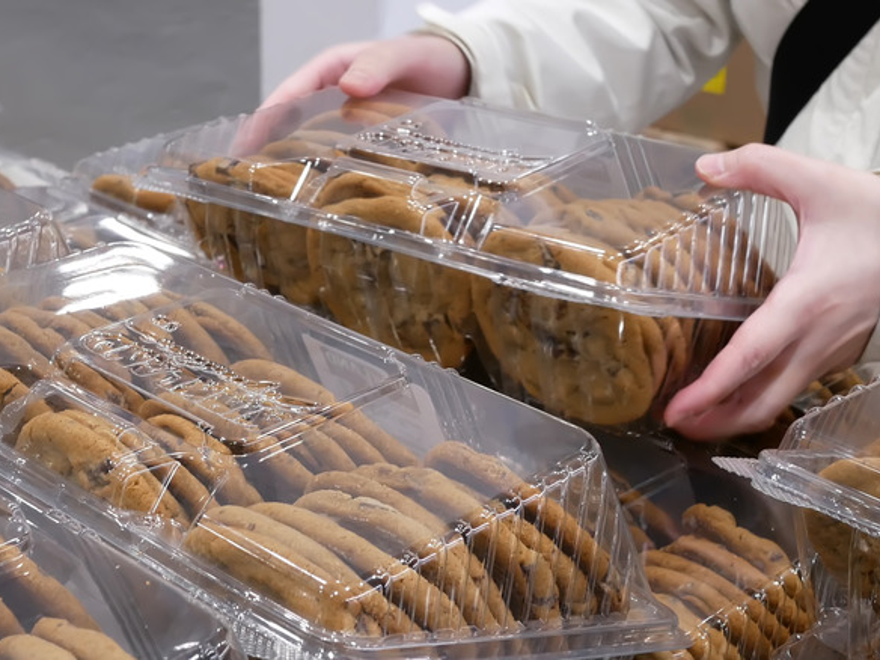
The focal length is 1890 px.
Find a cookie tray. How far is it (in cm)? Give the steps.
Location: (478, 241)
Edge pixels: (80, 163), (755, 302)
Apparent size = sqrt((755 - 80)^2 + (302 - 163)^2) = 689 px
Real size ≈ 30.0 cm
Depth = focal length * real size / apparent size = 1890 * 30.0 / 689 = 82.3 cm
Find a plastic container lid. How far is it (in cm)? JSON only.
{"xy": [276, 443], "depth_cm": 68.6}
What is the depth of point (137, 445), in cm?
68.7
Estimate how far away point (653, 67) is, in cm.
107.8
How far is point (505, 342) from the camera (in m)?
0.80
